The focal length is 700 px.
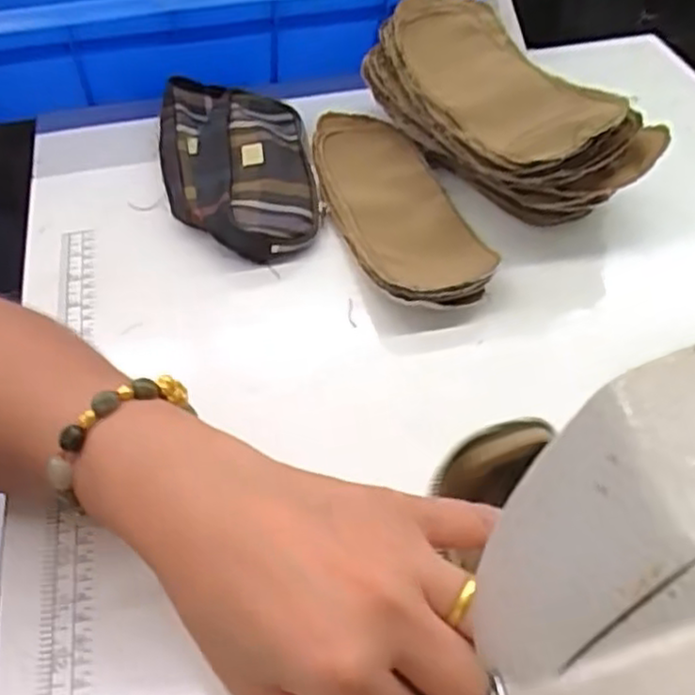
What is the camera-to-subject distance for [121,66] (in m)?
0.590

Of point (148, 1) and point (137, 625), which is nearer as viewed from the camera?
point (137, 625)

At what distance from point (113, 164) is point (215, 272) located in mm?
152

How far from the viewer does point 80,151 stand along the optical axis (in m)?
0.554

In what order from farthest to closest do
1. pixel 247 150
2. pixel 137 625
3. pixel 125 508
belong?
pixel 247 150 → pixel 137 625 → pixel 125 508

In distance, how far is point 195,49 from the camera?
1.945 ft

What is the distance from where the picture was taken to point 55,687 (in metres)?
0.266

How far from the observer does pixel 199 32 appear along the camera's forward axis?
0.582 m

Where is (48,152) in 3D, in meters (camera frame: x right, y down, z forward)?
(-0.232, -0.145, 0.554)

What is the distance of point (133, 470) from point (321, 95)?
450 mm

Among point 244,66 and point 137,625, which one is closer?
point 137,625

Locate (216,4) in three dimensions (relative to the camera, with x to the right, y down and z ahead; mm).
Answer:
(-100, -248, 564)

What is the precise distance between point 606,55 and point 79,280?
48.2 centimetres

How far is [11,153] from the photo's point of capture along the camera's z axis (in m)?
0.610

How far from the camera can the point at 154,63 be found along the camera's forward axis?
60.0 centimetres

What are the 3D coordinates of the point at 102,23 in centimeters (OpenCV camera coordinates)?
(-18.5, -23.5, 55.5)

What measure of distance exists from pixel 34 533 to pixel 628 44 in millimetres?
617

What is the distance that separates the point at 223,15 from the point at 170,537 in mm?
463

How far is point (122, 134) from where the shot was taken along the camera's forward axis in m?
0.571

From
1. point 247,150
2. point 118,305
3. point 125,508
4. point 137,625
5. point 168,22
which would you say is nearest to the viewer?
point 125,508

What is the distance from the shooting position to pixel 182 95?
569 mm

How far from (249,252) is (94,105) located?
0.789 ft

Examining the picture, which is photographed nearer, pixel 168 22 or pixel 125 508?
pixel 125 508
